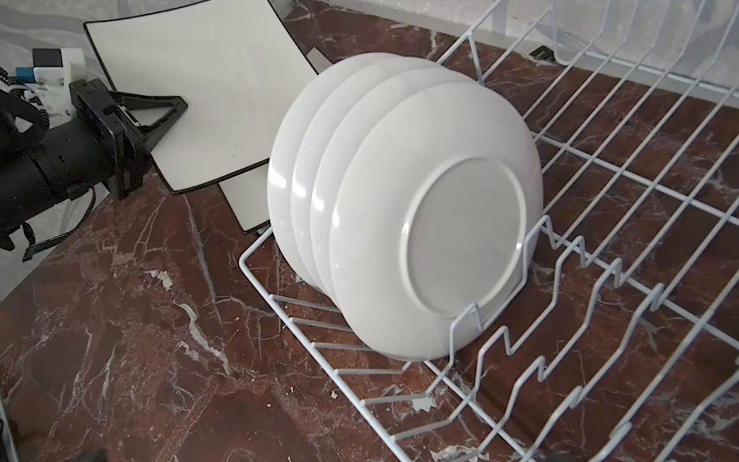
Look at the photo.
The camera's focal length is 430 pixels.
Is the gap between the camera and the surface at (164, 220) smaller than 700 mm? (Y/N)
Y
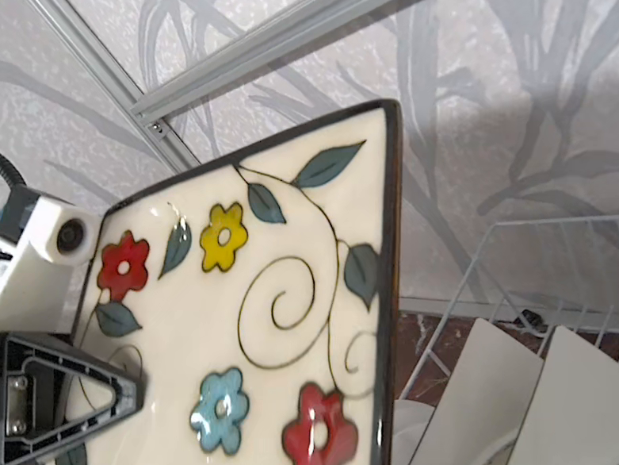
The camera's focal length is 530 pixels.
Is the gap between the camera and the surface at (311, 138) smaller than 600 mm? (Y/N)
Y
